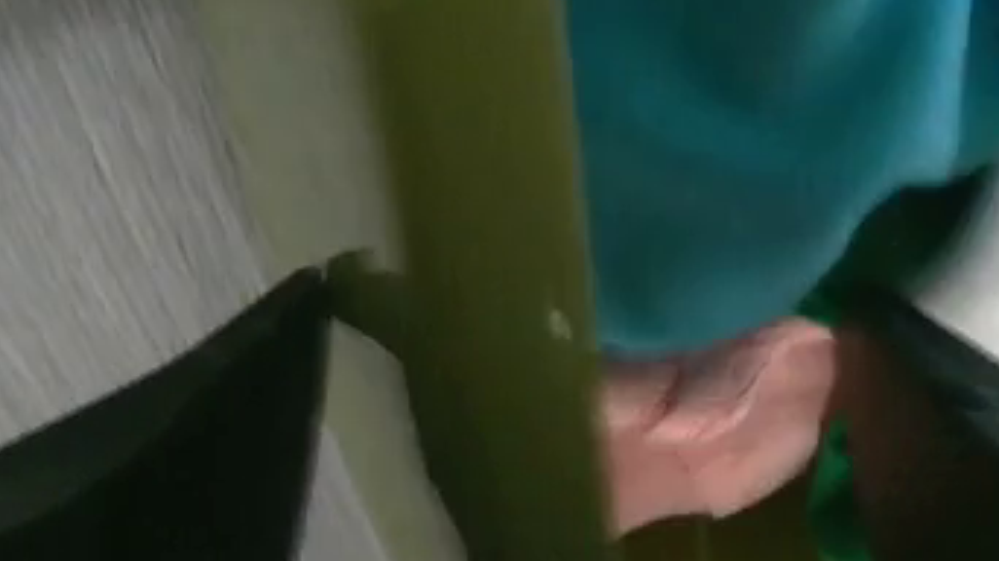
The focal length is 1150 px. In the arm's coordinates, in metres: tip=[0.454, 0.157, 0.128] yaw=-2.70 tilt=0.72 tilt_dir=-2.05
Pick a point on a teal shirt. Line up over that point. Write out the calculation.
Teal shirt: at (766, 21)
Going straight down, the gripper lands at: (285, 49)
Offset right in the image ≈ 0.018 m
Offset up in the image ≈ 0.037 m
Image right, in the arm's axes = (cos(yaw), sin(yaw)) = (cos(-2.70), sin(-2.70)) = (-0.904, -0.427)
Image up, in the arm's axes = (-sin(yaw), cos(yaw)) = (0.427, -0.904)
Move = offset right * image right + offset up * image up = 0.018 * (-0.904, -0.427) + 0.037 * (0.427, -0.904) = (0.000, -0.041) m
Goal = tip + move = (0.454, 0.157) + (0.000, -0.041) = (0.454, 0.116) m
Length of the move = sqrt(0.000^2 + (-0.041)^2) = 0.041 m
Already lined up (within 0.02 m)? 0.041 >= 0.02, so no
